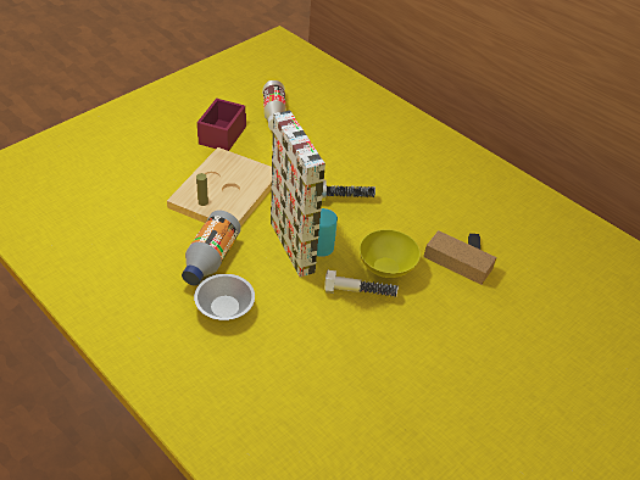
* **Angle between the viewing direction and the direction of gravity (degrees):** 45 deg
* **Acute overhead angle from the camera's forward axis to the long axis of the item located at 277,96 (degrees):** 9 deg
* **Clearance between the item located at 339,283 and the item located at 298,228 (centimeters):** 2.2 centimetres
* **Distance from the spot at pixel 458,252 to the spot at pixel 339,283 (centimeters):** 19.7 centimetres
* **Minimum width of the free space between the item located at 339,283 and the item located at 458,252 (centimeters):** 9.2 centimetres
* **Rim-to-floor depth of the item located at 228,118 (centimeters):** 4.3 centimetres
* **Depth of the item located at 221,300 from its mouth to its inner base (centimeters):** 2.3 centimetres
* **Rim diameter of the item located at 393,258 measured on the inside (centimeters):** 9.0 centimetres
